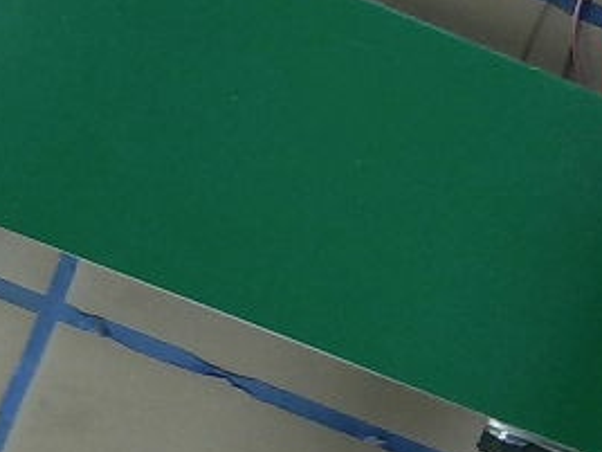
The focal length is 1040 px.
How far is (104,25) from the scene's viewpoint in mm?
429

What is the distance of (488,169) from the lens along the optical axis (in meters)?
0.458

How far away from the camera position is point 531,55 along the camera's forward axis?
1.709 feet

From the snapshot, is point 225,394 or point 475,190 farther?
point 225,394

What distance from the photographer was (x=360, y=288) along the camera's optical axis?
0.462 metres

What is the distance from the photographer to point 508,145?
45.7cm

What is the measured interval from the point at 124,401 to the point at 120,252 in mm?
119

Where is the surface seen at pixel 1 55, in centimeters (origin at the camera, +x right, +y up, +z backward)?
(-12.6, 7.1, -42.7)

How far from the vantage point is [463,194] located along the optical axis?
45.9cm

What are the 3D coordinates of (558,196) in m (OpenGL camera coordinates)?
(0.110, 0.013, -0.463)

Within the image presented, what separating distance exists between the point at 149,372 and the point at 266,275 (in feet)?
0.372

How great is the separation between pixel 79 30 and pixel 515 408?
0.822ft

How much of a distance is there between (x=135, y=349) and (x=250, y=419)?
2.71 inches

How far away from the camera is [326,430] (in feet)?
1.807

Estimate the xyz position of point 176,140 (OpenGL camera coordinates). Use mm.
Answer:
(-53, 36, -441)

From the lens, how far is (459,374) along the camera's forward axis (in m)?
0.473

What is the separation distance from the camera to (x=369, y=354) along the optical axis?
46.7cm

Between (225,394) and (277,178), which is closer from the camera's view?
(277,178)

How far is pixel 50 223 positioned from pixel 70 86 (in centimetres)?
5.9

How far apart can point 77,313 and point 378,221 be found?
0.167 metres
